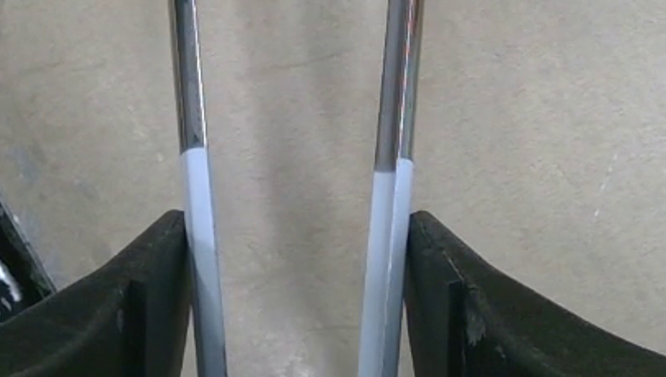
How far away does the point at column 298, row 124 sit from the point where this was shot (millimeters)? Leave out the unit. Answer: 191
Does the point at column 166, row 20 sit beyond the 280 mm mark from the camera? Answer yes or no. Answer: No
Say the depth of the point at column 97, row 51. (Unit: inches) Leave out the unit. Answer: 7.7
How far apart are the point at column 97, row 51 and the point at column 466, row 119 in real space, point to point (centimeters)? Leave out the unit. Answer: 10.4
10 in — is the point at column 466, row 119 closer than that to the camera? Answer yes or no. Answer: Yes
